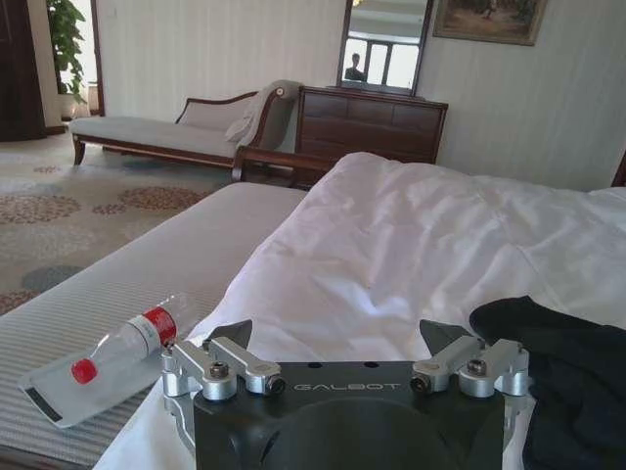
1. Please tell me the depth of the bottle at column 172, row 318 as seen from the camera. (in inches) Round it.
approx. 25 inches
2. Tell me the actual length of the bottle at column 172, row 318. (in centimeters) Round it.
approx. 21 centimeters
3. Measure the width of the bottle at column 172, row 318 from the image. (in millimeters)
approx. 61 millimeters
